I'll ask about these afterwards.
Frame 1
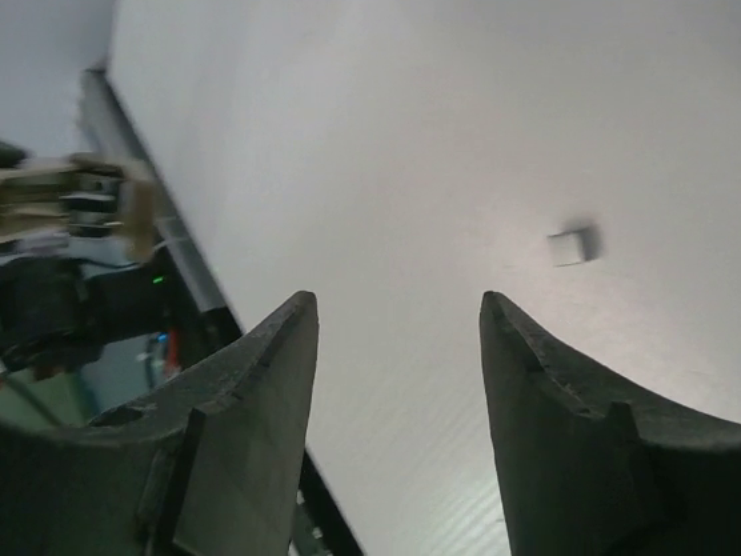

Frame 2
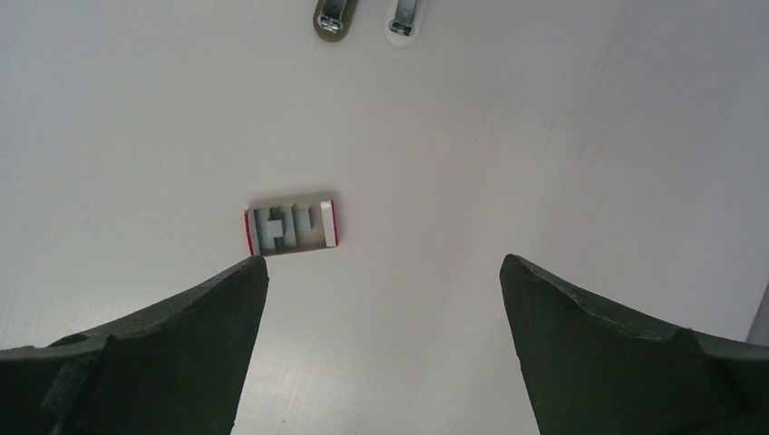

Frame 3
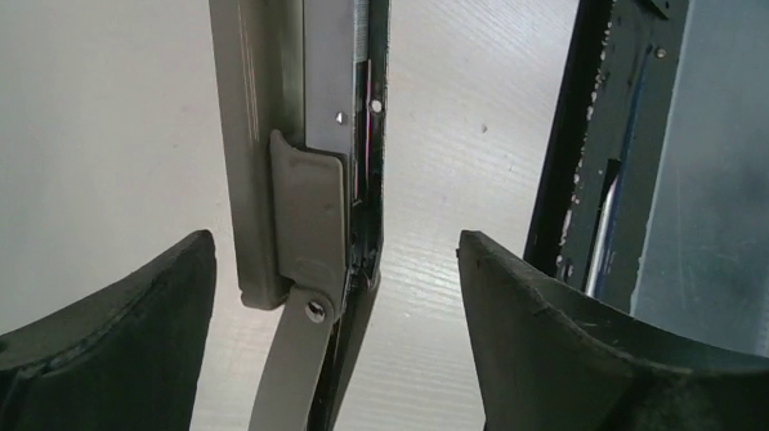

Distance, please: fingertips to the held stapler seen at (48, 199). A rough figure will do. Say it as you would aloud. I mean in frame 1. Twelve centimetres.
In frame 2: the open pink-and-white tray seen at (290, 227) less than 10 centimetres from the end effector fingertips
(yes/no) No.
